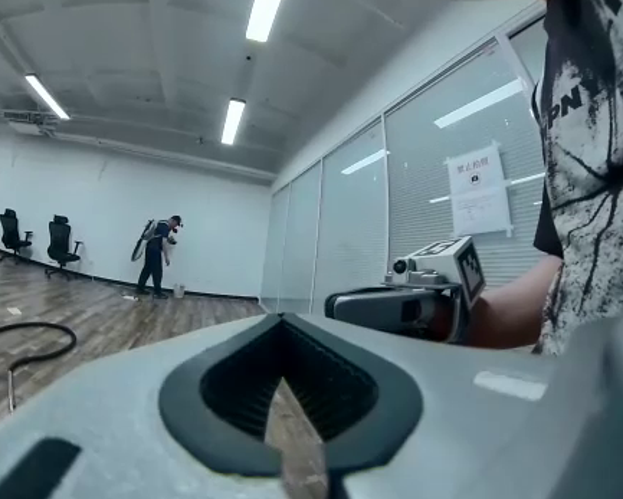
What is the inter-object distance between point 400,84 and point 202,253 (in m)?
4.228

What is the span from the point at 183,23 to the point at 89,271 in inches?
182.28

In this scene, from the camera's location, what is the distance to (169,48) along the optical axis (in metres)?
1.835

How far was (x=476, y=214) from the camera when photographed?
1.075 meters

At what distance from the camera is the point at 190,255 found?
3980mm

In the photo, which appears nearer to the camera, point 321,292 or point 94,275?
point 321,292

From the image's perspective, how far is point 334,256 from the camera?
7.485ft

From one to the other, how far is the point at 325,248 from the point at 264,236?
2.494 m

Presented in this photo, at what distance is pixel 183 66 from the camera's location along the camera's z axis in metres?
2.225

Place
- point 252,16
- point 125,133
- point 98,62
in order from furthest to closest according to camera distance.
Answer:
point 125,133 → point 98,62 → point 252,16

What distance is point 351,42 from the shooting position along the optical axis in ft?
6.304

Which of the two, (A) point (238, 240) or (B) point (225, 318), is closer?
(B) point (225, 318)

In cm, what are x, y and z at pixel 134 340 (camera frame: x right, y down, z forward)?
(-169.5, 98.4, 172.0)

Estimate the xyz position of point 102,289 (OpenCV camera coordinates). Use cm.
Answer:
(-345.7, 84.8, 274.7)

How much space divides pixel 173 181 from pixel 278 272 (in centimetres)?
284.8

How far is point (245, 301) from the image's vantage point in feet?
14.565

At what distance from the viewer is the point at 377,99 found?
1.726 meters

